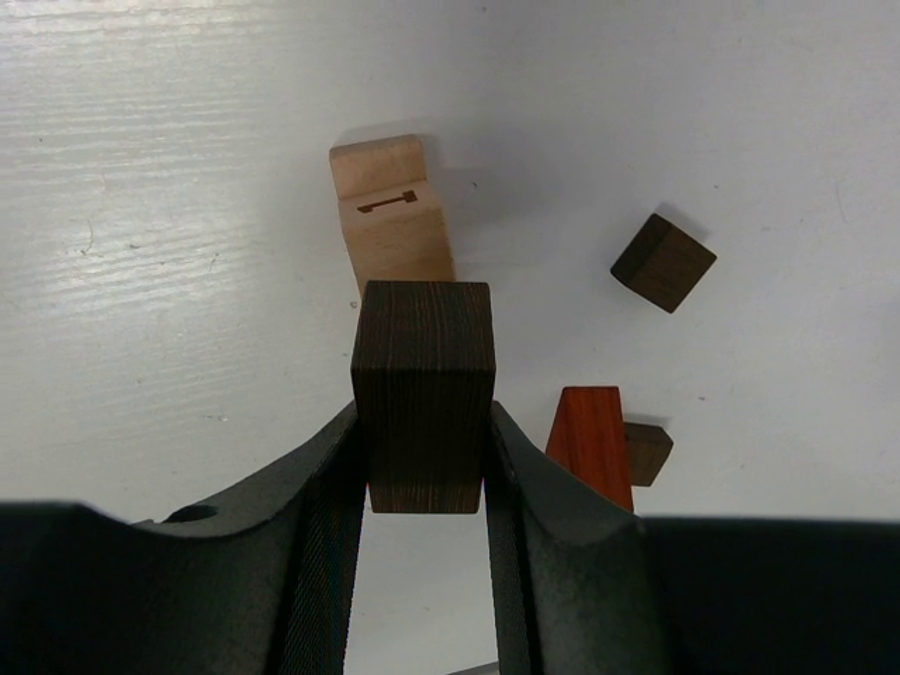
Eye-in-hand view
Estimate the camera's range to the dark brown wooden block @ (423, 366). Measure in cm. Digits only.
11.0

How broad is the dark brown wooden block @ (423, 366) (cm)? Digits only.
2.8

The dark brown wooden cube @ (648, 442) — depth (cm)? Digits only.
26.9

